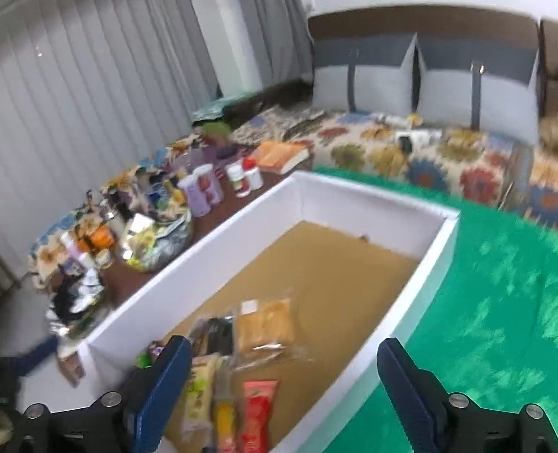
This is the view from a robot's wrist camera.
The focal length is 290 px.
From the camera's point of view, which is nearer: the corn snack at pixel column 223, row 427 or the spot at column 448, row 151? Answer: corn snack at pixel column 223, row 427
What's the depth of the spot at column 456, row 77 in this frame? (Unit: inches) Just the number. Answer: 36.6
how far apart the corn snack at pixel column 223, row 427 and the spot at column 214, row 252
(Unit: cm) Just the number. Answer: 27.3
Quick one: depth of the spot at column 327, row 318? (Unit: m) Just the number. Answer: 0.400
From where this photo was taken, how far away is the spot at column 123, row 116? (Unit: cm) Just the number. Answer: 211.4
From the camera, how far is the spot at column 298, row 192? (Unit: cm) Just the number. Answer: 56.9
